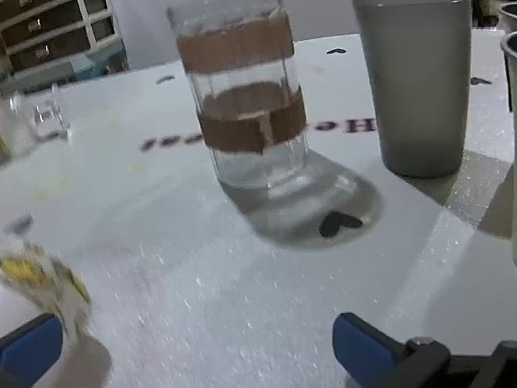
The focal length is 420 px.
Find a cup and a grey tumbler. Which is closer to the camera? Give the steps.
Cup: at (234, 39), depth ≈ 22.1 cm
Grey tumbler: at (415, 34), depth ≈ 17.9 cm
Depths: 17.9 < 22.1
Closer to the camera: grey tumbler
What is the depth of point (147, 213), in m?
0.28
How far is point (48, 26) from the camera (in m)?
1.08
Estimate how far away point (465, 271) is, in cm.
16.4
